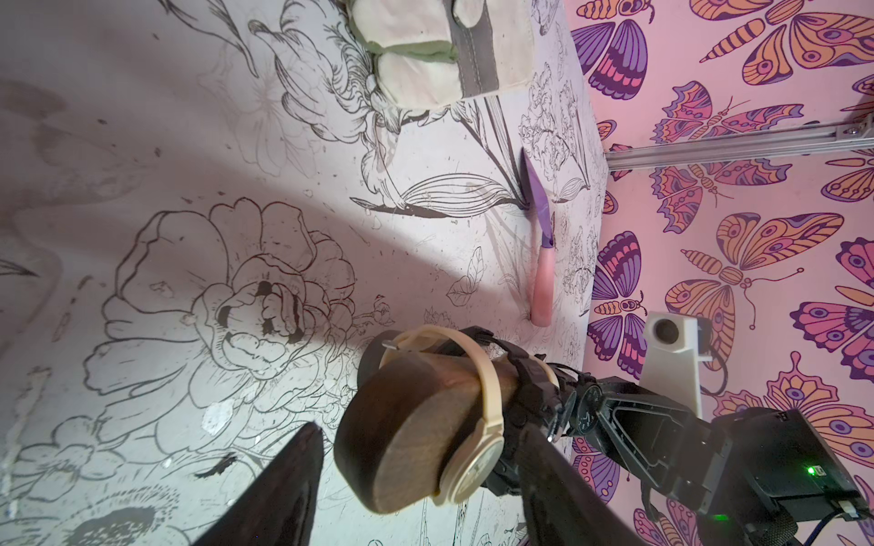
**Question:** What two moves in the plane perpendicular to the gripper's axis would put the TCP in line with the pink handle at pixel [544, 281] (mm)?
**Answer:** The gripper should go 154 millimeters right and 101 millimeters down.

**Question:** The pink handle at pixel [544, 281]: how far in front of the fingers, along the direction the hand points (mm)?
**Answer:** About 276 millimeters, forward only.

